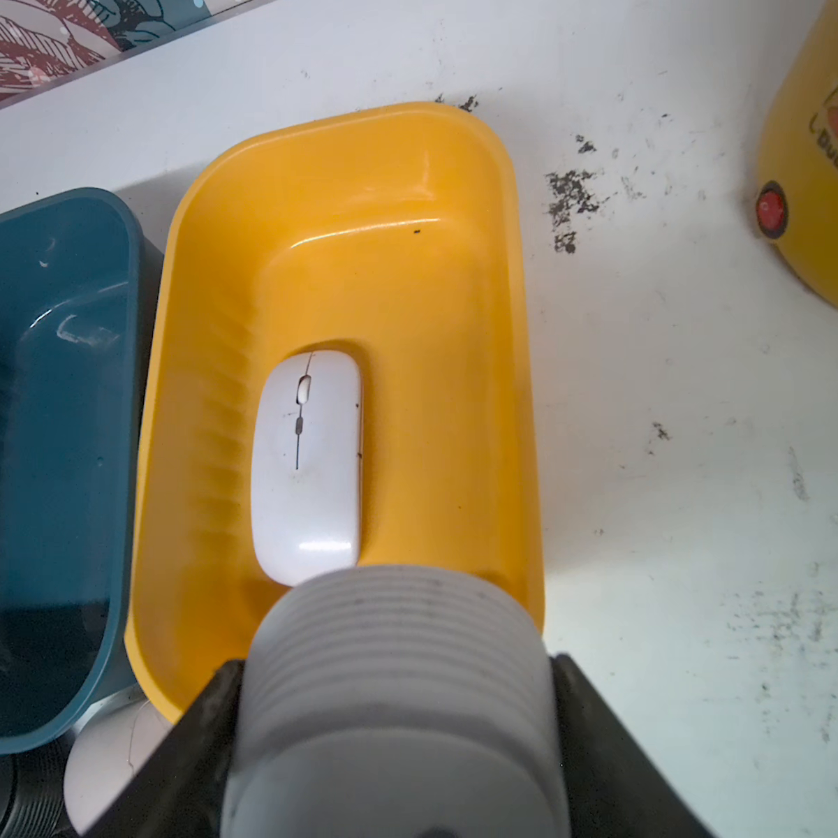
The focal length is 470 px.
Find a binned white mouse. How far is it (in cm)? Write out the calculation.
Location: (306, 464)
Opposite edges: (252, 468), (361, 468)
Apparent span = 361 − 252 = 109 px
True span ≈ 5.5 cm
Distance = focal length × true span ÷ apparent span = 470 × 5.5 ÷ 109 = 23.7 cm
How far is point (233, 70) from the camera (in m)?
0.34
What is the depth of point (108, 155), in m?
0.35
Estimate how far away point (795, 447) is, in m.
0.20
